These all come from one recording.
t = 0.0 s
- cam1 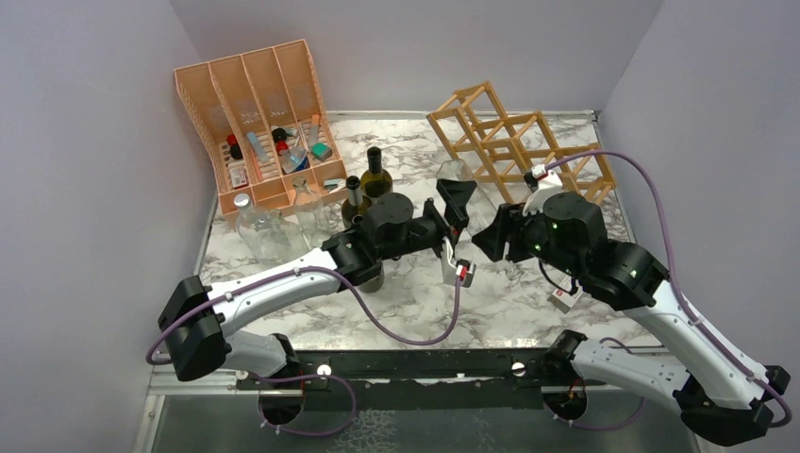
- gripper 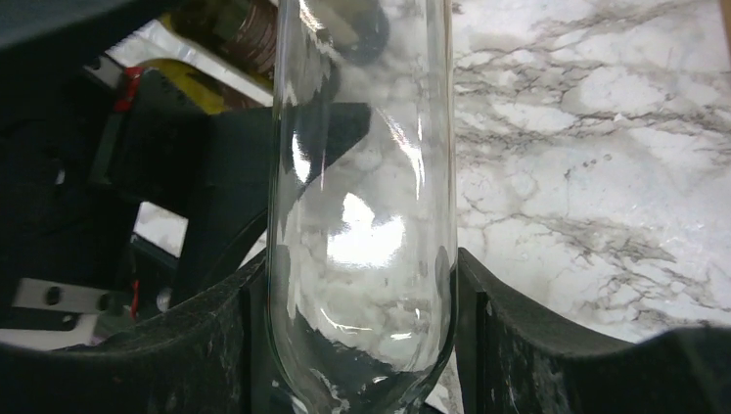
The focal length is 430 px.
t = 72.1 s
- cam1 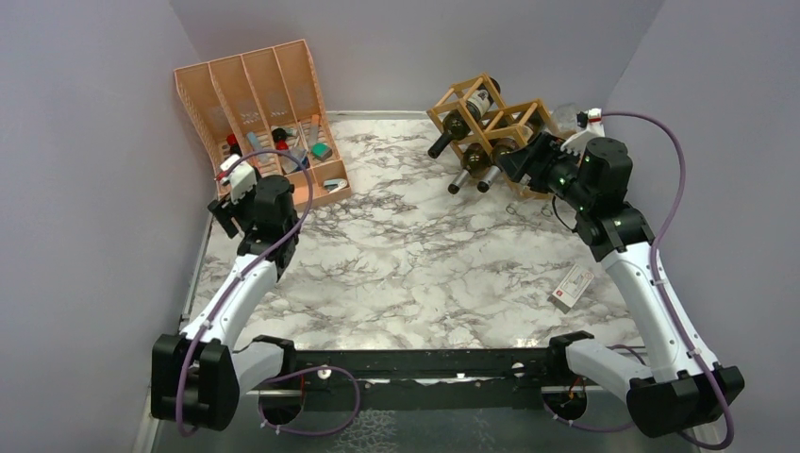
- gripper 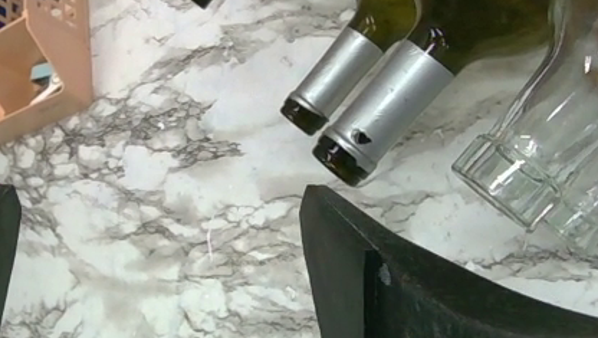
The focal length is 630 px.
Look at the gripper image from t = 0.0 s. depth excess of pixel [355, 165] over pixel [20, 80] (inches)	1.7
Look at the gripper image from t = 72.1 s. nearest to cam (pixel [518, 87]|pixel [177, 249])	pixel [518, 87]
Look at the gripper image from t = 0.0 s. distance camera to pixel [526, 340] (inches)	2.7
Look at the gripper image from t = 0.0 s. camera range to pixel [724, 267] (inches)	12.7
